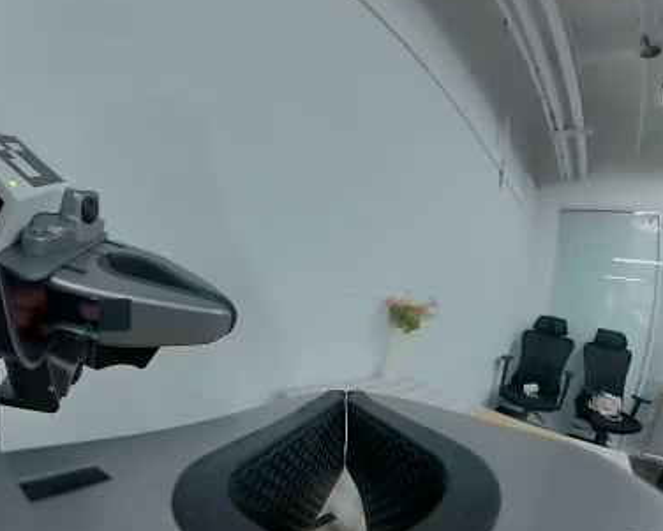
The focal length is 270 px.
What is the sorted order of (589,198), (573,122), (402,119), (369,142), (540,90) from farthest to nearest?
1. (589,198)
2. (573,122)
3. (540,90)
4. (402,119)
5. (369,142)

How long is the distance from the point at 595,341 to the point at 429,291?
2.08 meters

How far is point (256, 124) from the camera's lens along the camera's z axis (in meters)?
0.64

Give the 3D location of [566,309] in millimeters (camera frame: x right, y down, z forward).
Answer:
(2331, 461, 2061)

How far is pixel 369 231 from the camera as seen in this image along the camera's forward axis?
36.22 inches

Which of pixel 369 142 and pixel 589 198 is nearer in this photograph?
pixel 369 142

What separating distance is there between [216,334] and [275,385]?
67.8cm

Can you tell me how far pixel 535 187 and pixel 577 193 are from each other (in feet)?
1.54

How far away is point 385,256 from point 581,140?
2.23m

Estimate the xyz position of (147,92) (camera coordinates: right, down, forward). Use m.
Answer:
(-0.423, -0.382, 0.476)

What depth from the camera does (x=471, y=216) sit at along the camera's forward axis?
1.41 m

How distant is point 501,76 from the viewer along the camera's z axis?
5.381 feet

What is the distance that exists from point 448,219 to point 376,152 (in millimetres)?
578

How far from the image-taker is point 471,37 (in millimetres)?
1287

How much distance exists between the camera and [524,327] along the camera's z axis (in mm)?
2341

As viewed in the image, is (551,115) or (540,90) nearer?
(540,90)

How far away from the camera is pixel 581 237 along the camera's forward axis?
2042mm

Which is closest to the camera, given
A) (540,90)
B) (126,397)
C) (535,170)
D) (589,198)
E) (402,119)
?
(126,397)

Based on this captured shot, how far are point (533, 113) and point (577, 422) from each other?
3.21m

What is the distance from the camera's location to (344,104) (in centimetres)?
79.2

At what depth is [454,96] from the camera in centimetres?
118.9

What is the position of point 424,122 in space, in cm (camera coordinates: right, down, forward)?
(40.4, -63.9, 104.8)

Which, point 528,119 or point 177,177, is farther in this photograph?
point 528,119
